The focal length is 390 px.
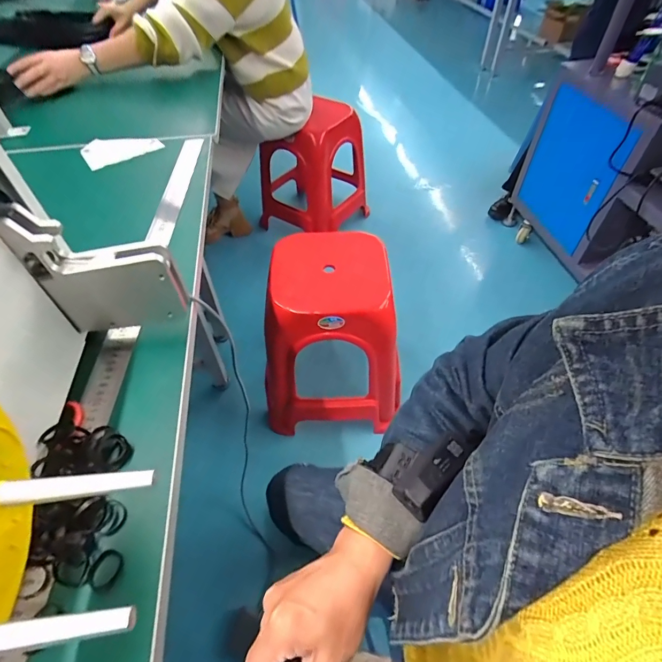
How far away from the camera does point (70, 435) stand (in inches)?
14.39

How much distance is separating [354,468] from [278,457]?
0.852 metres

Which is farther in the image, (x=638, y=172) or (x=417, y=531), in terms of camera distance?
(x=638, y=172)

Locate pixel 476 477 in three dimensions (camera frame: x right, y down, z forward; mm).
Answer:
(87, 88, 232)

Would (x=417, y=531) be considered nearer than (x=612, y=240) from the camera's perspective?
Yes

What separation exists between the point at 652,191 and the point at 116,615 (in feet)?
4.807

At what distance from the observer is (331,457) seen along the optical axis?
1162 mm

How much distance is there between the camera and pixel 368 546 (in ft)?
0.980

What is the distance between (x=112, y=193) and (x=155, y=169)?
0.312ft

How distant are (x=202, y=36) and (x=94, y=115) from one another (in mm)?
360

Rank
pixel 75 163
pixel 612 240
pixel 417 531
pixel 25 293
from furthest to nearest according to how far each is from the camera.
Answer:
pixel 612 240, pixel 75 163, pixel 25 293, pixel 417 531

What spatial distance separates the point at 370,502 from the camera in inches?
12.20

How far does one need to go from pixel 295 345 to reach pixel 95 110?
84.9cm

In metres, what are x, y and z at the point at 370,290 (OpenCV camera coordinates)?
(0.090, -0.094, 0.892)

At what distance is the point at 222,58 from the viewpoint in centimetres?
117.5

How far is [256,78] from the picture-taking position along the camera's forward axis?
48.54 inches

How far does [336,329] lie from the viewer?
2.927 ft

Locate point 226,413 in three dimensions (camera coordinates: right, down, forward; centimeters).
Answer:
(-31.0, 24.5, 115.5)

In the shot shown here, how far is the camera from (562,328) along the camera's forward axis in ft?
0.660

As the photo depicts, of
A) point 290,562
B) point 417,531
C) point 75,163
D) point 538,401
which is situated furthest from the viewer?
point 290,562

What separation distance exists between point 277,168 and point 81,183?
1.004 m

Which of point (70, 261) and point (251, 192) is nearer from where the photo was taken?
point (70, 261)

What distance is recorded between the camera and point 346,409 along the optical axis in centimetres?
110.4
